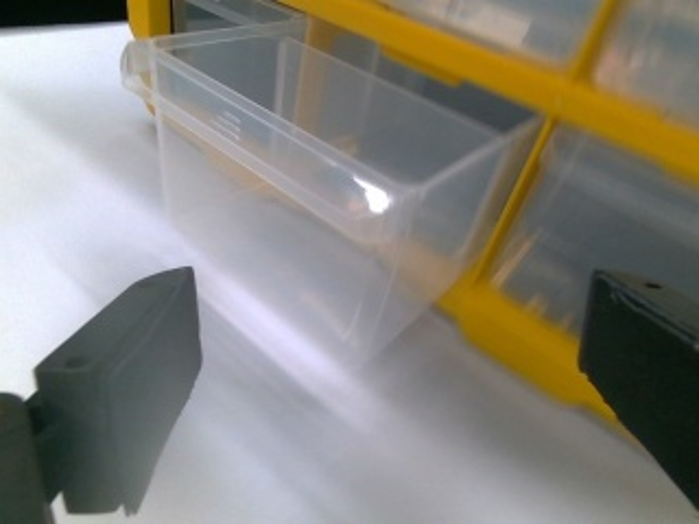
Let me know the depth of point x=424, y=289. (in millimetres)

Approximately 184 mm.

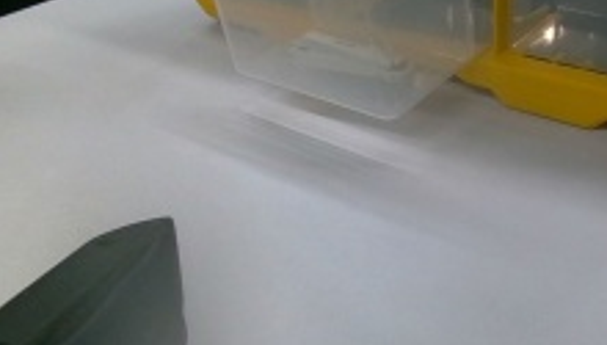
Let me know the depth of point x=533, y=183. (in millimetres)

Approximately 257 mm.

